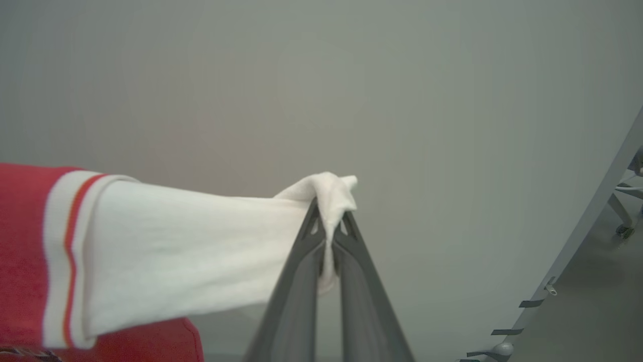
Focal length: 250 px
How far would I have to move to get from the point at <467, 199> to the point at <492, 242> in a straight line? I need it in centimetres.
I get 11.1 cm.
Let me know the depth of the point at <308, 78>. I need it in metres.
Somewhere near 0.271 m.
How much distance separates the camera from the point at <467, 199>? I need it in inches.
Depth: 13.8 in.
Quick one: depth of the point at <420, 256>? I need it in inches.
Its depth is about 15.8 in.
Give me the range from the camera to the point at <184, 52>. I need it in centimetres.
That's 25.9 cm.
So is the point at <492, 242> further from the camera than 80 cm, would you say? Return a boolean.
False
